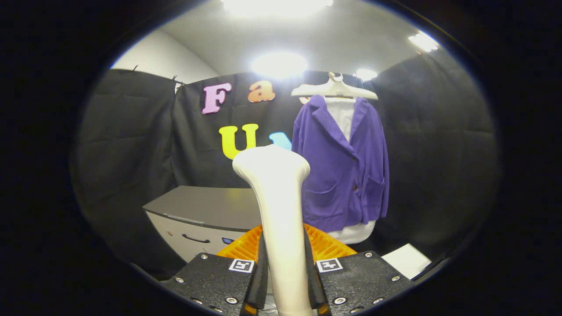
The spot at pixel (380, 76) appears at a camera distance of 826 millimeters.
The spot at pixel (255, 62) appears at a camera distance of 2281 millimeters.
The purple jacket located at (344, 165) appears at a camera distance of 481 millimeters.
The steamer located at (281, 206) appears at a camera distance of 123 millimeters.
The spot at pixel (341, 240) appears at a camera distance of 483 millimeters.
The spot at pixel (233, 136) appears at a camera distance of 1065 millimeters.
